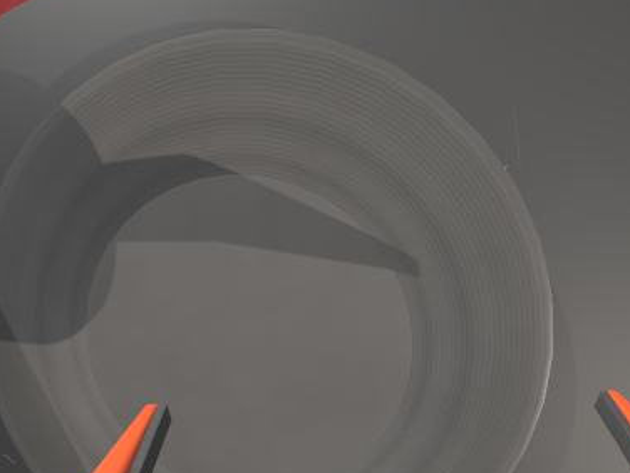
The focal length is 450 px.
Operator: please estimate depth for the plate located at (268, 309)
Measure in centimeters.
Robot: It's 14.2 cm away.
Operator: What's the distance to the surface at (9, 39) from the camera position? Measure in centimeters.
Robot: Estimated at 14.8 cm.
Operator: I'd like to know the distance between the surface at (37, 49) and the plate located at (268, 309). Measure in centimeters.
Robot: Roughly 14.0 cm in a straight line.
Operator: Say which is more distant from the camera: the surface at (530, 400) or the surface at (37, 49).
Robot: The surface at (37, 49) is the farther one.
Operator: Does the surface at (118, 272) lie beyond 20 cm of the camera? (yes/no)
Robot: No.
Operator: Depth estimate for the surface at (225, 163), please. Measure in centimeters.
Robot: I'd estimate 14.0 cm.
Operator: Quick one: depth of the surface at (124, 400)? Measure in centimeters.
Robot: Close to 14.7 cm.
